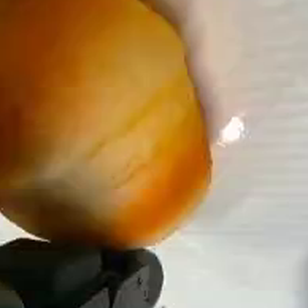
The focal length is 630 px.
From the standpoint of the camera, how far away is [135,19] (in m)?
0.128

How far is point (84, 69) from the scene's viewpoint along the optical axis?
0.119 m

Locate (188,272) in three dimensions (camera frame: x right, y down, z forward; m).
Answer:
(0.011, 0.042, 0.226)

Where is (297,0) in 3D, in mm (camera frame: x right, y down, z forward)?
(28, -30, 129)

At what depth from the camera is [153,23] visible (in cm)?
13.2

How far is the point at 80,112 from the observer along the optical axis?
4.64 inches

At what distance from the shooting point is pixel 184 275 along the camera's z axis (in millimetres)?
229

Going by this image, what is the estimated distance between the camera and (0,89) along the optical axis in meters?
0.117

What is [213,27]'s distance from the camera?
5.52 inches

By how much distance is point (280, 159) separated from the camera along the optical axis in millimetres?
166

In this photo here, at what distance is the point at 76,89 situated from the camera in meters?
0.118

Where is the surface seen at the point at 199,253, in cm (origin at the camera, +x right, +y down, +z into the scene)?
(1.4, 3.3, 21.3)
